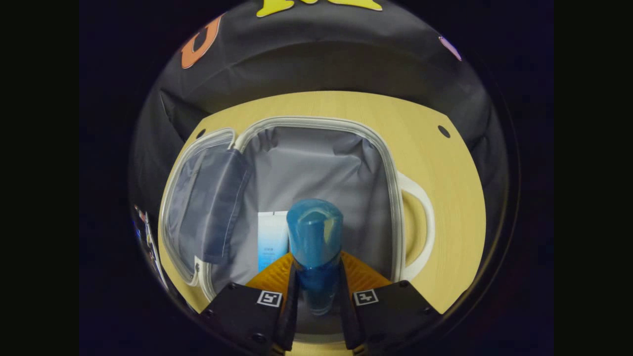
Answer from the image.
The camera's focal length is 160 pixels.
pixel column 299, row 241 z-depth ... 9.6 cm
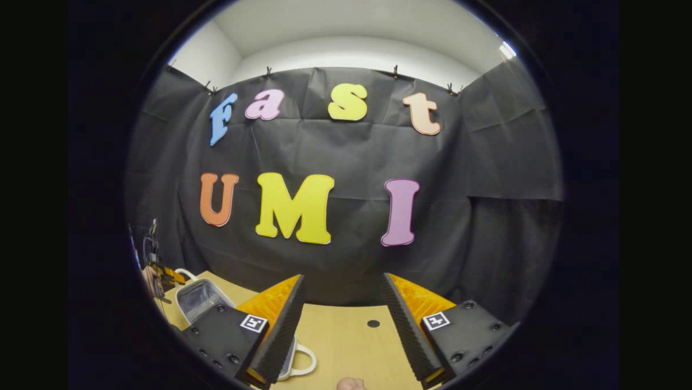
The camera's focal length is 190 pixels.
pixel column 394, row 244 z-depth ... 75.4 cm
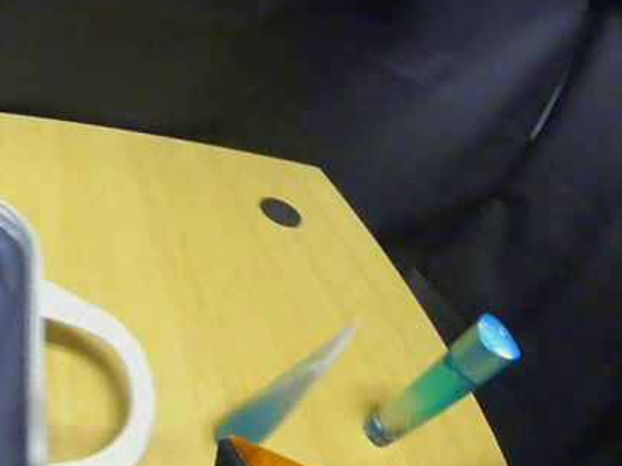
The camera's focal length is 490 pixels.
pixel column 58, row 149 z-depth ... 43.2 cm
